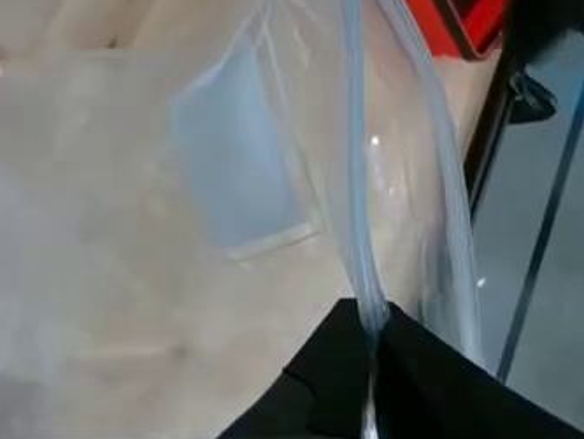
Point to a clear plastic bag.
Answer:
(95, 260)

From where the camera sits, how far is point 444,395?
67 millimetres

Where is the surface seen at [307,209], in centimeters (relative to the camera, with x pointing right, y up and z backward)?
(1.3, 0.7, -42.9)

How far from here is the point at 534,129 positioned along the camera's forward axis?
85.19 inches

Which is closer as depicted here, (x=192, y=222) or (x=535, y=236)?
(x=192, y=222)

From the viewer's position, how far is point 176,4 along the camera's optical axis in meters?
0.363

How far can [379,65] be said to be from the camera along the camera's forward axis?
1.506ft

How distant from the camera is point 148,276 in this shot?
35.9 centimetres

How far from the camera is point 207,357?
1.274 feet

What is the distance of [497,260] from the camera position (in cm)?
205.0

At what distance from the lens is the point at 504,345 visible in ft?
6.902

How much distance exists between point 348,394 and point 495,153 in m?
0.517

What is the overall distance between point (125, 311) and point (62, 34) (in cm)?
16.5

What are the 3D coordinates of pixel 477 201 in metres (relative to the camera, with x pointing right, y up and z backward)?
(0.175, 0.017, -0.527)

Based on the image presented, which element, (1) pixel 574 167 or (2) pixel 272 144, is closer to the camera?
(2) pixel 272 144

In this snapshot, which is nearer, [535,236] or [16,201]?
[16,201]

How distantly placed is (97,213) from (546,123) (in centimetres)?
222.5

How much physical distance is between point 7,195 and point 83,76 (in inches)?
3.13
